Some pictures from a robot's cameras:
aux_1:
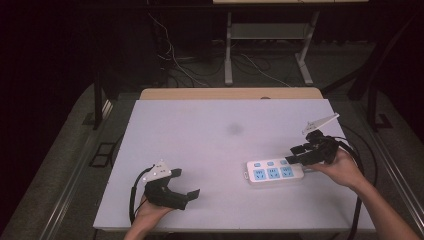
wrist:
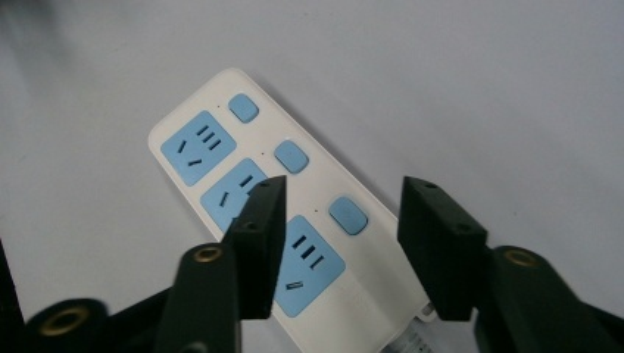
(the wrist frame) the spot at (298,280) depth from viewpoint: 141 millimeters
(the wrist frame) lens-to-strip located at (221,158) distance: 168 millimeters
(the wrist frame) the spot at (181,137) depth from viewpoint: 177 millimeters
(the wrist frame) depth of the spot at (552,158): 168 millimeters
